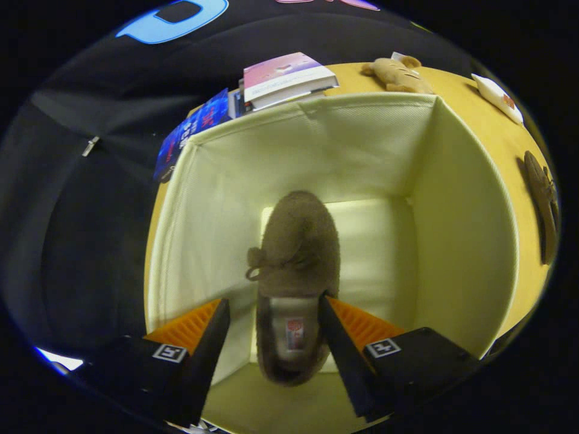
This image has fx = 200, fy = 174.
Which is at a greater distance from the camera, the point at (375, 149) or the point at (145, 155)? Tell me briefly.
The point at (145, 155).
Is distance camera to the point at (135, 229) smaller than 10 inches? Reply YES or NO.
NO
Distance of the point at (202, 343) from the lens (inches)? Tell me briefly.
It's roughly 2.9 inches from the lens.
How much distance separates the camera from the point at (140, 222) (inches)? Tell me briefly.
Maybe 24.6 inches.
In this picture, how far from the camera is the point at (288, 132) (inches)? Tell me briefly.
Maybe 5.6 inches.
